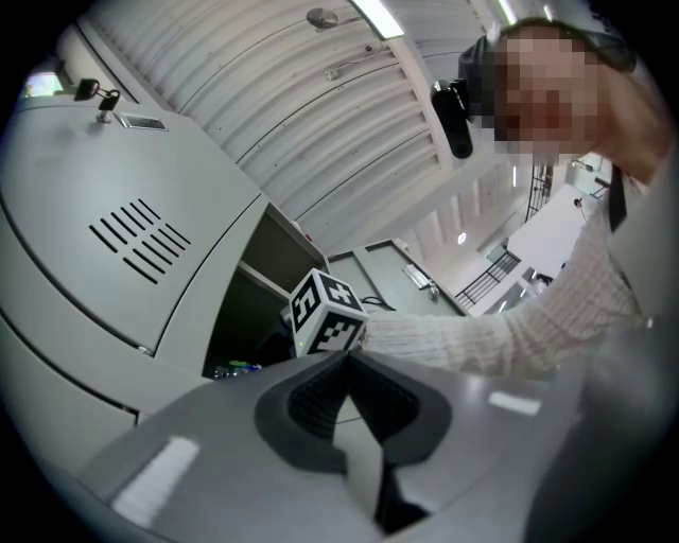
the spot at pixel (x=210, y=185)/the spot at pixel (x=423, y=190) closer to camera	spot at pixel (x=210, y=185)
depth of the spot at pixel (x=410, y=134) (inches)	47.1
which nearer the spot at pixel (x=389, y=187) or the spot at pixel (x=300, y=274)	spot at pixel (x=300, y=274)
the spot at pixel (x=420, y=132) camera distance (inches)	47.0
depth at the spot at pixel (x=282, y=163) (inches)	45.3
